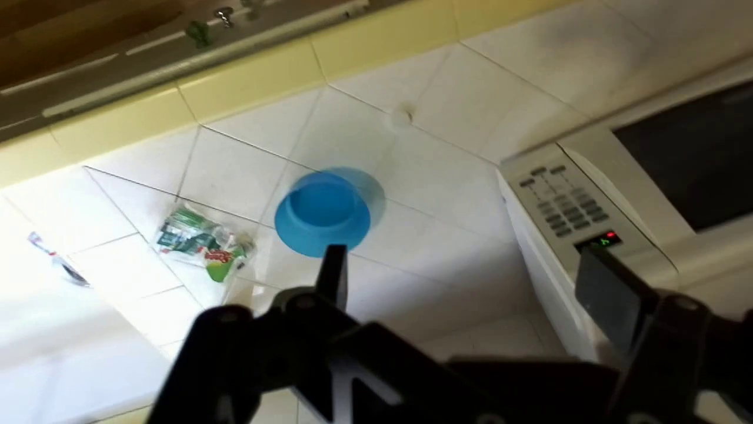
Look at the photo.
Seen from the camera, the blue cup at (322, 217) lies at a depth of 23 inches.
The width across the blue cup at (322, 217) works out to 4 inches.
